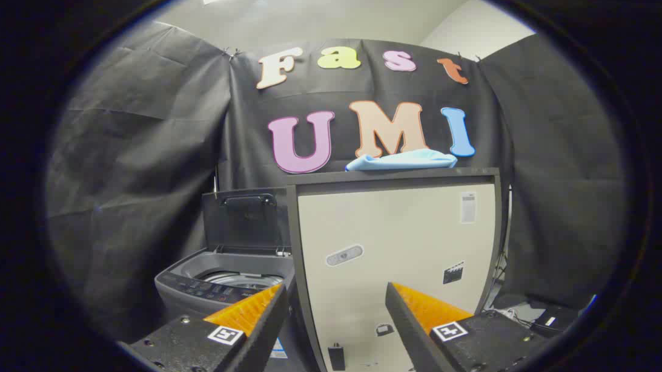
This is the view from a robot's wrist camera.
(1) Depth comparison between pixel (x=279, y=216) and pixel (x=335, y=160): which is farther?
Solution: pixel (x=335, y=160)
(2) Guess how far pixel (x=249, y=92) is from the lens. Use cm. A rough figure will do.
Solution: about 84 cm
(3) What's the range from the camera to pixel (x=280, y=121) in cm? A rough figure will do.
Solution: about 84 cm
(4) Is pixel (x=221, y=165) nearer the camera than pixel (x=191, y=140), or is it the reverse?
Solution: pixel (x=191, y=140)
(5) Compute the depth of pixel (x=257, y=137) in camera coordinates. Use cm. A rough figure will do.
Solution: about 85 cm
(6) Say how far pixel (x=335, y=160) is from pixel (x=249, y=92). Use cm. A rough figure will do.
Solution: about 61 cm
